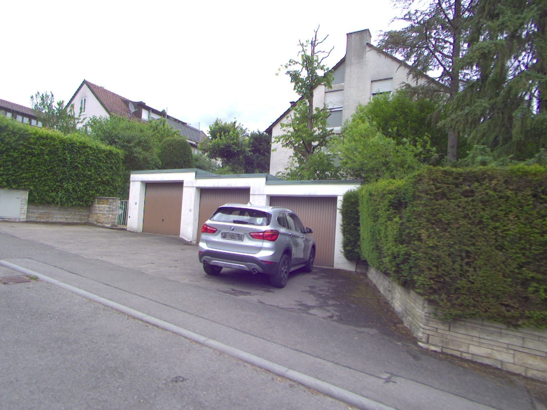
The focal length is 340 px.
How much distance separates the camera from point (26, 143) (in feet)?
42.0

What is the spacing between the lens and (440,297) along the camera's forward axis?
14.2 feet

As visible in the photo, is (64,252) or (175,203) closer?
(64,252)

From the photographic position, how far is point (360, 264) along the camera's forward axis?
9905 millimetres

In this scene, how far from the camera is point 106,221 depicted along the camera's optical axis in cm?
1516

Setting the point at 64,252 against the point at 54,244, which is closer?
the point at 64,252

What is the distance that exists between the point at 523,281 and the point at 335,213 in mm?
6854

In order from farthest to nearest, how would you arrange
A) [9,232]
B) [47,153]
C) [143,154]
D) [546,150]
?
1. [143,154]
2. [47,153]
3. [9,232]
4. [546,150]

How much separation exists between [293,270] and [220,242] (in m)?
1.98

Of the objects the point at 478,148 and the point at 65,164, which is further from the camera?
the point at 65,164

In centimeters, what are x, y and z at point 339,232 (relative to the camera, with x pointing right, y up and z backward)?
(199, -82, -1028)

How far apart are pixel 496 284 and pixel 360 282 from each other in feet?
15.2

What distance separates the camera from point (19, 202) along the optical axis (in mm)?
12776

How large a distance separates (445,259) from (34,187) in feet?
48.9

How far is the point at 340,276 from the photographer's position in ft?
29.9

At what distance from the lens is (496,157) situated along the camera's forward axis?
5.94m

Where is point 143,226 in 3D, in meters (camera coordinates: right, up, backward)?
(-5.68, -0.90, -14.46)

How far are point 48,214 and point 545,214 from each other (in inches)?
643

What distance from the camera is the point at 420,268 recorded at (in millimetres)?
4587

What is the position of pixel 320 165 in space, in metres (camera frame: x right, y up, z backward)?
(2.40, 1.93, -17.55)

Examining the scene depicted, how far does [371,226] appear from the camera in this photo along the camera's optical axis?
22.1 feet

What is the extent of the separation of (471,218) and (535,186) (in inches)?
28.7

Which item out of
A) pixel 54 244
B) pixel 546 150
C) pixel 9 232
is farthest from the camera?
pixel 9 232
